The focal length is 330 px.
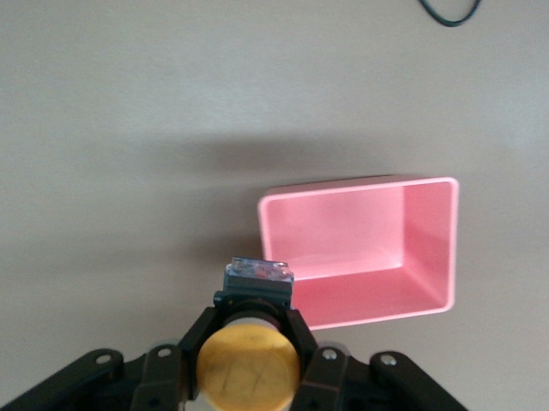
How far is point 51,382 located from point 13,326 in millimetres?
293

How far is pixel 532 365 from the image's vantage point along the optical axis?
37.6cm

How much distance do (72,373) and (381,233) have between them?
279 millimetres

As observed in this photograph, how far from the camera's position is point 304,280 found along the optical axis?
324 millimetres

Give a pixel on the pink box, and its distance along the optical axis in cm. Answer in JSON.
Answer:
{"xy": [428, 248], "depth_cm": 28.7}

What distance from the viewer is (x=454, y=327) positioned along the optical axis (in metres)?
0.355

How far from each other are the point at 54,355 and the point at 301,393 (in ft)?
1.093

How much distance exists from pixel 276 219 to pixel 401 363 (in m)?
0.214

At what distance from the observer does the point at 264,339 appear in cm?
11.9

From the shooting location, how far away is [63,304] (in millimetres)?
307

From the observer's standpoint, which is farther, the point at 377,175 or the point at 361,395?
the point at 377,175

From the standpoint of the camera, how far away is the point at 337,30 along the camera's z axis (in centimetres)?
27.8

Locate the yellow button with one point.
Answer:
(249, 368)

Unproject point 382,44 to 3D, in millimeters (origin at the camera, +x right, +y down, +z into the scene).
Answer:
(91, -140, 284)

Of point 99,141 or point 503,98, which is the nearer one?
point 99,141

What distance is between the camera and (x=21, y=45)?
0.846ft

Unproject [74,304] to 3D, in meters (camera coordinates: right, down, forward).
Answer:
(-0.189, 0.091, 0.307)

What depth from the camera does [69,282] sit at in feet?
0.992

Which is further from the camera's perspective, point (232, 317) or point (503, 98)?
point (503, 98)
